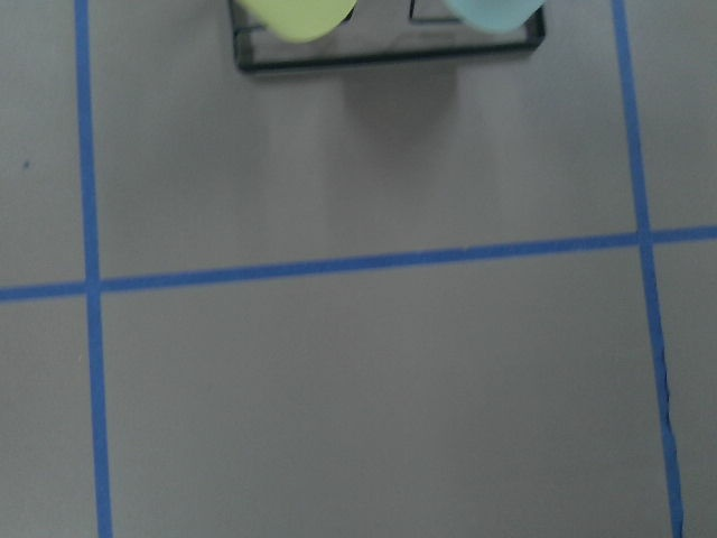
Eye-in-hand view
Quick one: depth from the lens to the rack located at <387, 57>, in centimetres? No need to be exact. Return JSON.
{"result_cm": 39}
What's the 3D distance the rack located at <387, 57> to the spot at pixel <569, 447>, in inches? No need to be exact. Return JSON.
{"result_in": 12}
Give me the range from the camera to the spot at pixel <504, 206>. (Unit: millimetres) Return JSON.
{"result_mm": 377}
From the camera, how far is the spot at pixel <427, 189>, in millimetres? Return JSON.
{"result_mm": 381}
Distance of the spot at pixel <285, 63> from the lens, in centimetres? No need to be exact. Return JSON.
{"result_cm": 39}
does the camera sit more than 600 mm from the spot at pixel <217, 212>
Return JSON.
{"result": false}
